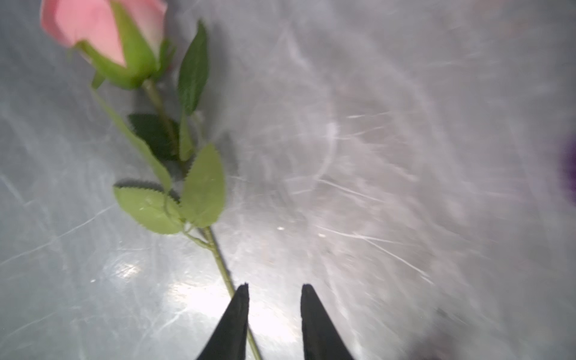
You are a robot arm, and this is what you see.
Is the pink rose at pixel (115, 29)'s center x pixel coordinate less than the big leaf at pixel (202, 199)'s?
Yes
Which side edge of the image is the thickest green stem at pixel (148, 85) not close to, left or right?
Right
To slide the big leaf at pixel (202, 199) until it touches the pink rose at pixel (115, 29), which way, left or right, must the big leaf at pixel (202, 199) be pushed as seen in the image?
Left
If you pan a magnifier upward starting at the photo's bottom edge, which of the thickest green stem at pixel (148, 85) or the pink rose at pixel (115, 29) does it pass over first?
The thickest green stem
